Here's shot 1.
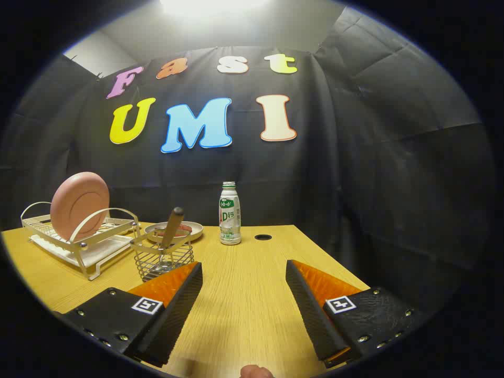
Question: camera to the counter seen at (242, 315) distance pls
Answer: I'd estimate 0.160 m.

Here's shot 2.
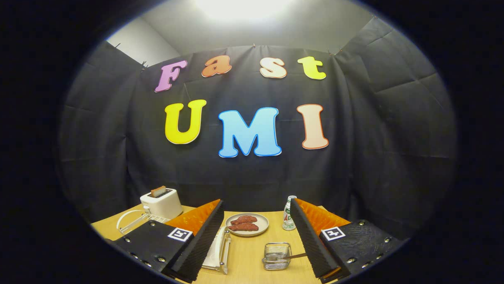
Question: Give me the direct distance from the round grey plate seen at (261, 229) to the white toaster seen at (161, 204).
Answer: It comes to 0.471 m.

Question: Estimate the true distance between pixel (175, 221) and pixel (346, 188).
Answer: Looks like 0.950 m.

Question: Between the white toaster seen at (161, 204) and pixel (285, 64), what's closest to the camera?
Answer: That's the white toaster seen at (161, 204).

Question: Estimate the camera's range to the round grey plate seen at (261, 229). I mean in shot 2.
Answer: That's 0.482 m.

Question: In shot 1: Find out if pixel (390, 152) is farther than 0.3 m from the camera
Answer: yep

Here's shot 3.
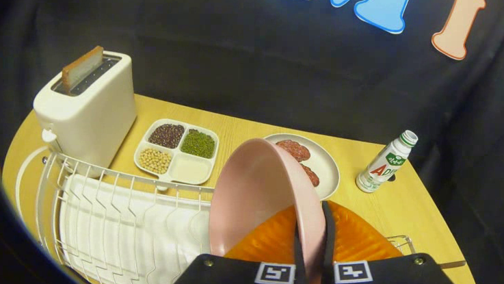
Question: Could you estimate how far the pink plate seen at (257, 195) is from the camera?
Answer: Approximately 0.234 m.

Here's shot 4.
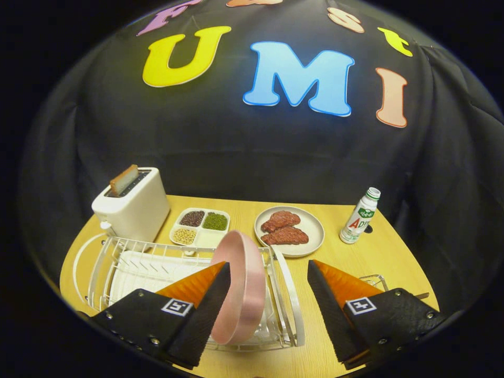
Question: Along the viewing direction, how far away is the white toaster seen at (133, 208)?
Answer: 0.328 m, roughly.

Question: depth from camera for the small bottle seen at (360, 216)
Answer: It's 0.380 m away.

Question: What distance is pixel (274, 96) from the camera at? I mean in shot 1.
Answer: It's roughly 0.745 m from the lens.

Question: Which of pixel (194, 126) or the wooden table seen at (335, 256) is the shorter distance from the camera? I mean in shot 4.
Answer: Looks like the wooden table seen at (335, 256).

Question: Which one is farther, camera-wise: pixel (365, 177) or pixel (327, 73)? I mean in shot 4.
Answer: Pixel (365, 177) sits farther back.

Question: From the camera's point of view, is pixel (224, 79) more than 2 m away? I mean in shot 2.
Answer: nope

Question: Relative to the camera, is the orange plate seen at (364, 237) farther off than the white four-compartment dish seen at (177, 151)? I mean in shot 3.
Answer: nope

